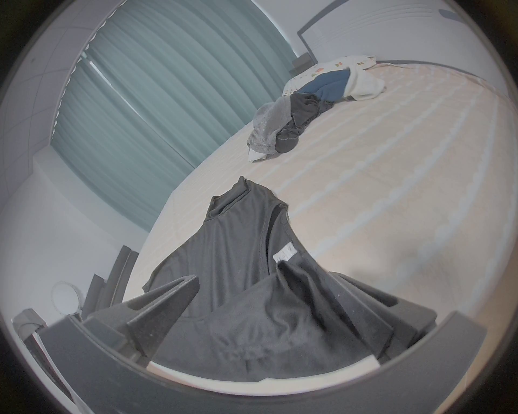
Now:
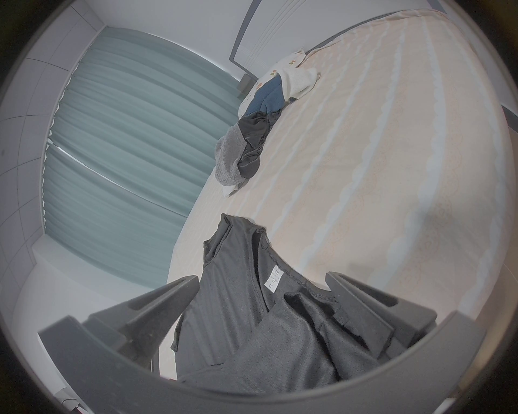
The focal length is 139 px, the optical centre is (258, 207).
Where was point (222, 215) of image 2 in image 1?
[241, 178]
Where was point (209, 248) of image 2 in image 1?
[216, 204]
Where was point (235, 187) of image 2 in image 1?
[263, 155]
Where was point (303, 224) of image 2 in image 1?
[330, 216]
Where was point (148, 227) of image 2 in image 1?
[154, 165]
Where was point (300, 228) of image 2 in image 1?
[325, 218]
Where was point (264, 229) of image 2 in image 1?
[286, 206]
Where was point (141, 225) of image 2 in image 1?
[147, 161]
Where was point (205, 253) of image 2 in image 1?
[210, 208]
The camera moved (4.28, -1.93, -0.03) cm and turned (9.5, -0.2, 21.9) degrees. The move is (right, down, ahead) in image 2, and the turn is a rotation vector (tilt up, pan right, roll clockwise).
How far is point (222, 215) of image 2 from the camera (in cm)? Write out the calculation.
Match in image 1: (241, 178)
Lens distortion: small
With the camera's turn undone = (241, 178) rotated by (-9.5, 0.2, -21.9) degrees = (237, 209)
Disparity in x = 237 - 222 = 15 px
Pixels from centre = 237 - 258 = -21 px
Depth = (focal length * move right - pixels from centre * move ahead) / disparity = (139 * 4.28 - (-21) * (-0.03)) / 15 = (594.92 - 0.63) / 15 = 594.29 / 15 = 39.6 cm
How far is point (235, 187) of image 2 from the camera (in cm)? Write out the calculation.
Match in image 1: (263, 155)
Lens distortion: small
With the camera's turn undone = (263, 155) rotated by (-9.5, 0.2, -21.9) degrees = (249, 181)
Disparity in x = 249 - 235 = 14 px
Pixels from centre = 249 - 258 = -9 px
Depth = (focal length * move right - pixels from centre * move ahead) / disparity = (139 * 4.28 - (-9) * (-0.03)) / 14 = (594.92 - 0.27) / 14 = 594.65 / 14 = 42.5 cm
